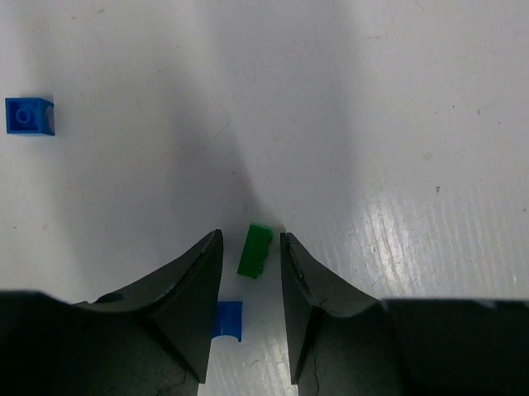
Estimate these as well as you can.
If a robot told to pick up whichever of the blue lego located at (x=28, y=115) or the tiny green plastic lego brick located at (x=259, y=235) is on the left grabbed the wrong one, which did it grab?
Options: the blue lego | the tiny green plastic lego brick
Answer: the tiny green plastic lego brick
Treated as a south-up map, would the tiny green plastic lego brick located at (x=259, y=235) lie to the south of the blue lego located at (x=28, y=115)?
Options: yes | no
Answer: no
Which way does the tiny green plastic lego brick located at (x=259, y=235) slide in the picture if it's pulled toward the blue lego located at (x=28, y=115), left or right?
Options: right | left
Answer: left
